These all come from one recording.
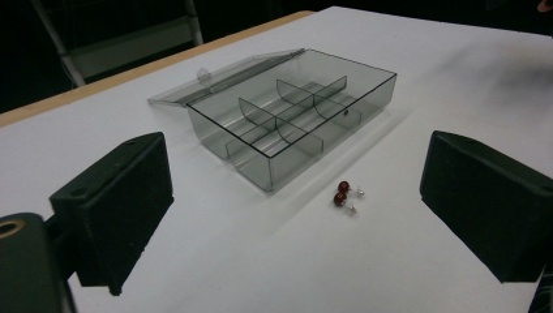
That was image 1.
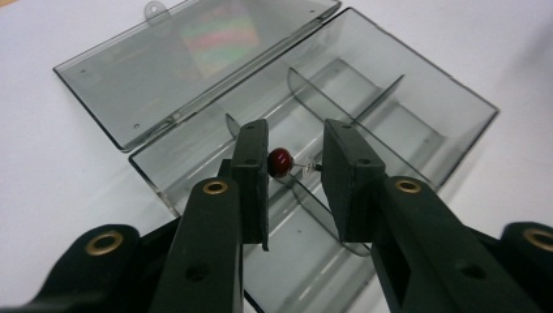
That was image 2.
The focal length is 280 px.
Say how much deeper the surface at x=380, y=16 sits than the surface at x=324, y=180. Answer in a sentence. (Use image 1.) The depth gap between the surface at x=324, y=180 and the farther surface at x=380, y=16 is 14.5 inches.
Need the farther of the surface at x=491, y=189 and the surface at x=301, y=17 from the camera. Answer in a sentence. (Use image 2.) Given the surface at x=491, y=189 and the surface at x=301, y=17, the farther one from the lens is the surface at x=301, y=17.
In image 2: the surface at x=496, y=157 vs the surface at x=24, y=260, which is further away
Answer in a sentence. As for the surface at x=496, y=157 and the surface at x=24, y=260, the farther away is the surface at x=496, y=157.
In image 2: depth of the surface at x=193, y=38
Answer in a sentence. Seen from the camera, the surface at x=193, y=38 lies at a depth of 9.5 inches.
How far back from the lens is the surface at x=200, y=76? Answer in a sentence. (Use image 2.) From the lens, the surface at x=200, y=76 is about 8.8 inches away.
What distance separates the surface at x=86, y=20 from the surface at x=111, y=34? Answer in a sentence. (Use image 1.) The estimated distance from the surface at x=111, y=34 to the surface at x=86, y=20 is 5.4 inches.
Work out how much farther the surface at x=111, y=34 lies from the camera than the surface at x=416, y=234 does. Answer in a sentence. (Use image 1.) The surface at x=111, y=34 is farther from the camera than the surface at x=416, y=234 by 57.9 inches.
